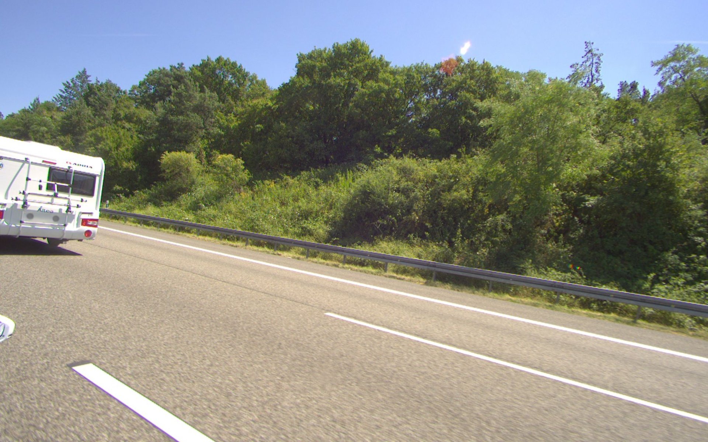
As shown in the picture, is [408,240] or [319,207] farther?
[319,207]

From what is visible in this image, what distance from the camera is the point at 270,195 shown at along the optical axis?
2627 cm

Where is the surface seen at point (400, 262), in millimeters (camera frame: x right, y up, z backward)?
(1685, -1132, -13755)

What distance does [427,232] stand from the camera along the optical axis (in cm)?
1866

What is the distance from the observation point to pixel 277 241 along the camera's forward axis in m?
17.1

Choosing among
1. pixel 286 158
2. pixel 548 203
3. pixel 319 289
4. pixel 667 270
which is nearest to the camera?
pixel 319 289

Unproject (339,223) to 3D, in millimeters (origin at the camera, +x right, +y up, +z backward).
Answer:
(-910, 412, -20358)

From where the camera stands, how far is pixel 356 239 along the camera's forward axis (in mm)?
19429

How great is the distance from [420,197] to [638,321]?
10624mm

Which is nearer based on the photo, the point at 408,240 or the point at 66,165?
the point at 66,165

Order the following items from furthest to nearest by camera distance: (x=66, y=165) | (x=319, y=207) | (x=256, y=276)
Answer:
(x=319, y=207)
(x=256, y=276)
(x=66, y=165)

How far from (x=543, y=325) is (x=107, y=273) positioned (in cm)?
957

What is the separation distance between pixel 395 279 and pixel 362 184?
24.2 ft

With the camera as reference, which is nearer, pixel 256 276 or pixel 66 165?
pixel 66 165

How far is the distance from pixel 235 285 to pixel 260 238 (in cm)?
982

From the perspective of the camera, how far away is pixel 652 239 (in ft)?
45.0

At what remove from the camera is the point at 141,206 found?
28.6 m

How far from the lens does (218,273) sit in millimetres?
9262

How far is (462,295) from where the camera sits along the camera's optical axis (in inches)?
435

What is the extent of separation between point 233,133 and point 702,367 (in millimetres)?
38291

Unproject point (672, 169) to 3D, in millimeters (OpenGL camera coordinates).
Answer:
(11451, 2115, -13151)

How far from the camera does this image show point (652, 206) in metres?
13.5

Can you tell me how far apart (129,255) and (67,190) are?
3.14 m
